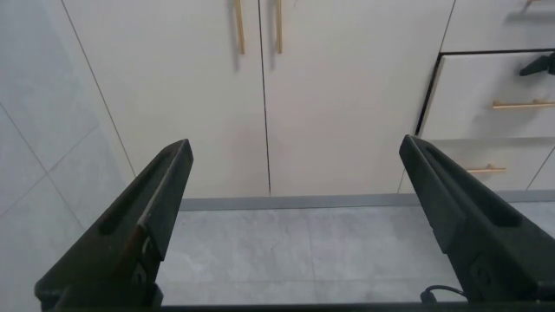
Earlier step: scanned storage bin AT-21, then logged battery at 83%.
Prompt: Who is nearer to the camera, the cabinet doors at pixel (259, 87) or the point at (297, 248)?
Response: the cabinet doors at pixel (259, 87)

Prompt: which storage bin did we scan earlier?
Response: The bin scanned earlier was AT-21.

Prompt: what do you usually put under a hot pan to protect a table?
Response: a trivet or heat mat

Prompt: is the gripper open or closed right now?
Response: wide open

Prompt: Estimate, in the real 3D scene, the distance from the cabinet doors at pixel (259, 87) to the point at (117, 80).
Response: 34.3 cm

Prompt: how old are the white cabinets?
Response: Can't tell the cabinets' age from a photo.

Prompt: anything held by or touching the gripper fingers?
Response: No, there's nothing between the fingers and they don't appear to be touching anything.

